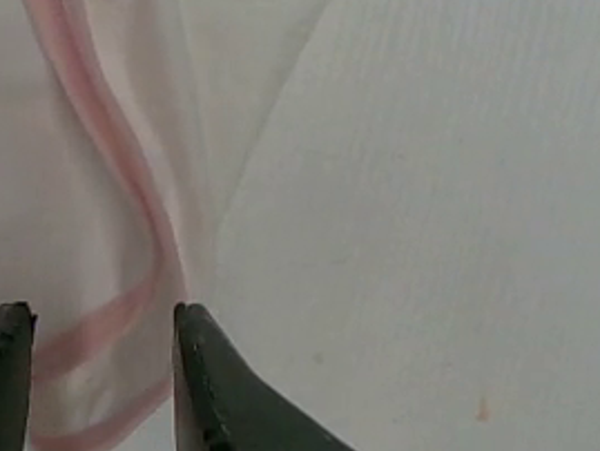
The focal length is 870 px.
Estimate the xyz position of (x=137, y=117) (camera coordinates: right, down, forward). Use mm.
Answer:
(-36, -24, 187)

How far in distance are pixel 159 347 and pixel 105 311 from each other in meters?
0.02

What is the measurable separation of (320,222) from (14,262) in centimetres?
7.3

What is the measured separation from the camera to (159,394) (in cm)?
20.5

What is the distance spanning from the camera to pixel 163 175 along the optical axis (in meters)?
0.19

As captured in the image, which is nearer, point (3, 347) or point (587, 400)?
point (3, 347)

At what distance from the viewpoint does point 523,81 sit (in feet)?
0.74

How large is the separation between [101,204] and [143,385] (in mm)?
45

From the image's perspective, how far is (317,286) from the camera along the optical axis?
217 mm

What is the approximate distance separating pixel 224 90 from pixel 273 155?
0.78 inches

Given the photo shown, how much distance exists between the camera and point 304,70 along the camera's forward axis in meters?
0.20

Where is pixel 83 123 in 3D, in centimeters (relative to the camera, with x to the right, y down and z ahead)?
(-4.7, -2.2, 18.3)

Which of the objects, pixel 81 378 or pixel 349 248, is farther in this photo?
pixel 349 248

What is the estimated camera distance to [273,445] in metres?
0.09

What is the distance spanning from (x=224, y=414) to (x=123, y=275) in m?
0.10

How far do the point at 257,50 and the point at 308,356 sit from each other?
77mm

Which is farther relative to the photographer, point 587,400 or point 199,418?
point 587,400

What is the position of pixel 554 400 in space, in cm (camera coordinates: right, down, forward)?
(6.8, 4.7, 25.4)

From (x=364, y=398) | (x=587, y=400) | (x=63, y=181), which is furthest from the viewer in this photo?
(x=587, y=400)

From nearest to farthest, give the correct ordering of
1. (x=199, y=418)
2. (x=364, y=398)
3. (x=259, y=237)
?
(x=199, y=418)
(x=259, y=237)
(x=364, y=398)

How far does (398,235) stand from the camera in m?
0.22

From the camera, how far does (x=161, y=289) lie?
0.20 metres

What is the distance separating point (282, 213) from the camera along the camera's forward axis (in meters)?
0.21
